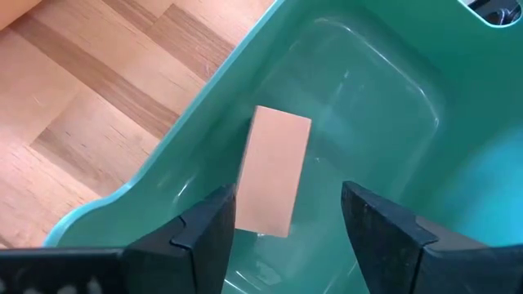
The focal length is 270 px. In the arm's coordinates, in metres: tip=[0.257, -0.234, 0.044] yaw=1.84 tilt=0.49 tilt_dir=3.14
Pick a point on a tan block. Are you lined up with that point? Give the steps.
Tan block: at (272, 171)
Spot straight below the gripper: (281, 190)
Gap right in the picture ≈ -0.005 m
Gap up in the picture ≈ 0.010 m
Picture right, in the arm's axes = (cos(yaw), sin(yaw)) = (cos(1.84), sin(1.84)) = (-0.266, 0.964)
Picture up, in the arm's axes = (-sin(yaw), cos(yaw)) = (-0.964, -0.266)
Move = gap right × picture right + gap up × picture up = -0.005 × (-0.266, 0.964) + 0.010 × (-0.964, -0.266) = (-0.008, -0.007) m
Goal = tip + move = (0.257, -0.234) + (-0.008, -0.007) = (0.249, -0.241) m
Distance to move = √((-0.008)² + (-0.007)²) = 0.011 m
Lined up (within 0.02 m)? 0.011 < 0.02, so yes
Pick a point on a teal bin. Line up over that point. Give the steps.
Teal bin: at (392, 106)
Spot straight below the gripper: (281, 190)
Gap right in the picture ≈ 0.080 m
Gap up in the picture ≈ 0.053 m
Picture right, in the arm's axes = (cos(yaw), sin(yaw)) = (cos(1.84), sin(1.84)) = (-0.266, 0.964)
Picture up, in the arm's axes = (-sin(yaw), cos(yaw)) = (-0.964, -0.266)
Move = gap right × picture right + gap up × picture up = 0.080 × (-0.266, 0.964) + 0.053 × (-0.964, -0.266) = (-0.072, 0.063) m
Goal = tip + move = (0.257, -0.234) + (-0.072, 0.063) = (0.185, -0.171) m
Distance to move = √((-0.072)² + 0.063²) = 0.096 m
Lined up already (within 0.02 m)? 0.096 ≥ 0.02, so no
